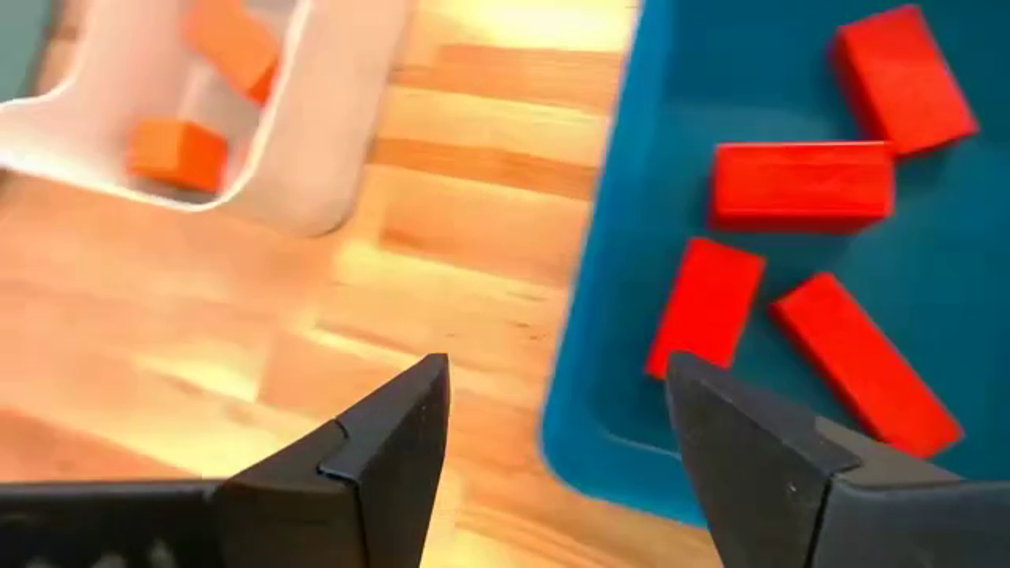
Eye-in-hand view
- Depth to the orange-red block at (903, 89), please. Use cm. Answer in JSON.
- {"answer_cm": 20.7}
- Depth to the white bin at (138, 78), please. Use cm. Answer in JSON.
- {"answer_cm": 27.0}
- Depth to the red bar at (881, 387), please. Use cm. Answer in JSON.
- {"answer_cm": 19.4}
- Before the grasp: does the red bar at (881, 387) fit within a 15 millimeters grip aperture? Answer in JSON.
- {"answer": false}
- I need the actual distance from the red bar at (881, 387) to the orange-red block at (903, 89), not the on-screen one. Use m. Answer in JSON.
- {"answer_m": 0.122}
